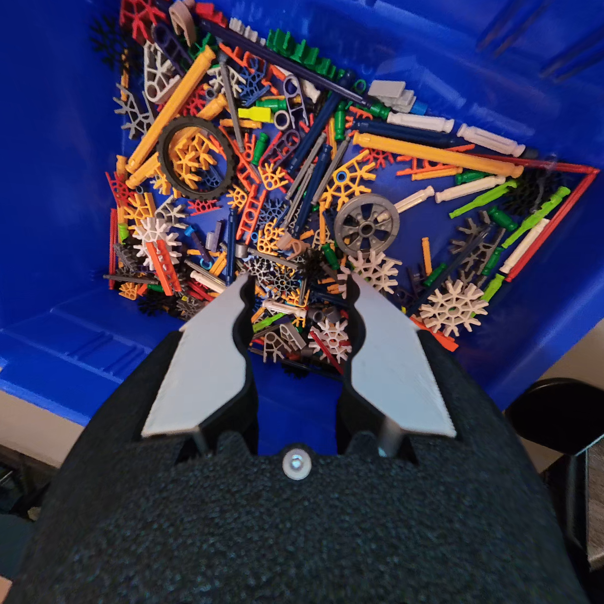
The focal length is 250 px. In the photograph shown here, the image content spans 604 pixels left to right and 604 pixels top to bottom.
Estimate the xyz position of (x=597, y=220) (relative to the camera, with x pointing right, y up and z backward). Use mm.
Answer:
(138, 38, -119)

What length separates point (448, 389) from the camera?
7.1 cm

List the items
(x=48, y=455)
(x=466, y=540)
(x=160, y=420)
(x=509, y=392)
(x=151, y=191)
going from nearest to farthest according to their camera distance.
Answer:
(x=466, y=540) → (x=160, y=420) → (x=509, y=392) → (x=151, y=191) → (x=48, y=455)

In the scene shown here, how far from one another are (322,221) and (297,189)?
25mm

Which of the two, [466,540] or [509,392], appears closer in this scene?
[466,540]

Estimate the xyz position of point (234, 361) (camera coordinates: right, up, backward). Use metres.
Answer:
(-0.021, -0.019, -0.079)

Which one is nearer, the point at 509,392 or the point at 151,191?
the point at 509,392

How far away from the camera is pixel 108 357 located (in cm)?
15.9

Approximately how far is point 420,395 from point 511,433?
20mm

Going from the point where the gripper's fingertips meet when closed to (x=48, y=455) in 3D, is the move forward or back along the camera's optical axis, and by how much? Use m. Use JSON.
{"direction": "forward", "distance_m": 0.206}

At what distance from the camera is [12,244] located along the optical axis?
0.453ft

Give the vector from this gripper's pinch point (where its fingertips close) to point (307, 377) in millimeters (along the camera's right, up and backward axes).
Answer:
(4, -75, -48)

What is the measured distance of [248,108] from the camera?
144mm

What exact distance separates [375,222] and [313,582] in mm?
155

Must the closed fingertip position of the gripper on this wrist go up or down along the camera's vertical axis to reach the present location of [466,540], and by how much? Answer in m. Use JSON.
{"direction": "down", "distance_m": 0.055}

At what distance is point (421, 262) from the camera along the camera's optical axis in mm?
163

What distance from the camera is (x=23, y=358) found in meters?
0.141

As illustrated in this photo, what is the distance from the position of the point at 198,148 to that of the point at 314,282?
110 mm

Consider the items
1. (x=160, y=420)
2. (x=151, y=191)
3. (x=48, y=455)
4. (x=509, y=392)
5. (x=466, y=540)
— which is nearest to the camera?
(x=466, y=540)

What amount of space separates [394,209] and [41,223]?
202 mm

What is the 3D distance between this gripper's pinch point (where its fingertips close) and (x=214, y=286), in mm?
75

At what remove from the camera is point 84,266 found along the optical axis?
0.594 ft

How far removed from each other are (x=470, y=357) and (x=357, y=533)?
154mm

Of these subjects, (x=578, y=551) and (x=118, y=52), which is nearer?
(x=118, y=52)

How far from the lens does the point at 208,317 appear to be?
9.8cm

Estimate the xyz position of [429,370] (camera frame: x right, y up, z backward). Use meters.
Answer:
(0.039, -0.021, -0.076)

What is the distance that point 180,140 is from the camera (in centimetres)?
15.0
